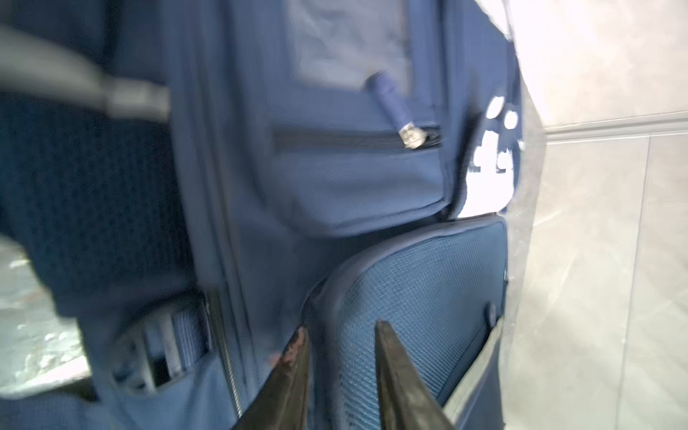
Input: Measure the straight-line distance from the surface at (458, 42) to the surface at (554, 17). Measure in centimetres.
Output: Close to 38.8 cm.
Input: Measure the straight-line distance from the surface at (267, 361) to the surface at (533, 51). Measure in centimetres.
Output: Close to 66.3 cm.
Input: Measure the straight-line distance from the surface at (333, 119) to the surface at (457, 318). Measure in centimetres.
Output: Close to 15.2 cm.
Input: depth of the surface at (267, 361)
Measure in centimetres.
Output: Somewhere near 12.4 cm.
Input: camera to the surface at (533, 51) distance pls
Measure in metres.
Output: Looks like 0.482 m.
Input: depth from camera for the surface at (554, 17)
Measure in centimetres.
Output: It's about 41.5 cm away.
